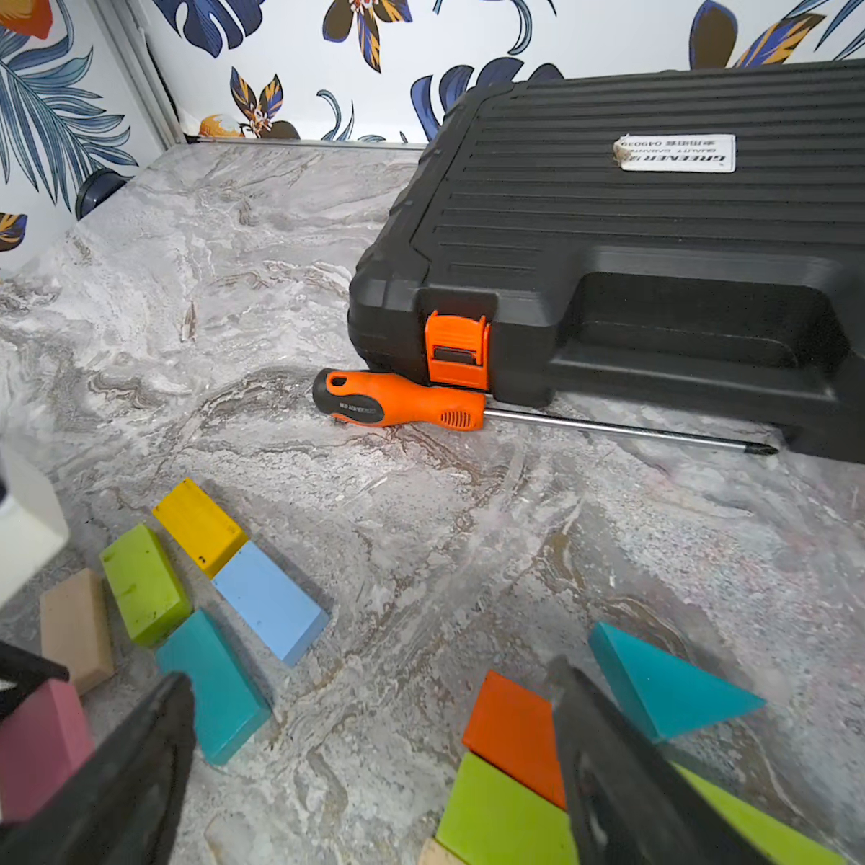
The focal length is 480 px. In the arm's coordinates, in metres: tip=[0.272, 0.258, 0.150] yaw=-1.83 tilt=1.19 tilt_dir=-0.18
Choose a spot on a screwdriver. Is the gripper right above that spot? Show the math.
Screwdriver: pixel (398, 401)
Spot straight below the gripper: (440, 791)
Gap right in the picture: about -0.009 m
Gap up in the picture: about 0.178 m
Picture right, in the arm's axes = (cos(yaw), sin(yaw)) = (cos(-1.83), sin(-1.83)) = (-0.256, -0.967)
Picture up, in the arm's axes = (-sin(yaw), cos(yaw)) = (0.967, -0.256)
Move = gap right * picture right + gap up * picture up = -0.009 * (-0.256, -0.967) + 0.178 * (0.967, -0.256) = (0.174, -0.037) m
New position = tip + move = (0.272, 0.258) + (0.174, -0.037) = (0.446, 0.221) m
Distance to move = sqrt(0.174^2 + (-0.037)^2) = 0.178 m
Lined up (within 0.02 m)? 0.178 >= 0.02, so no
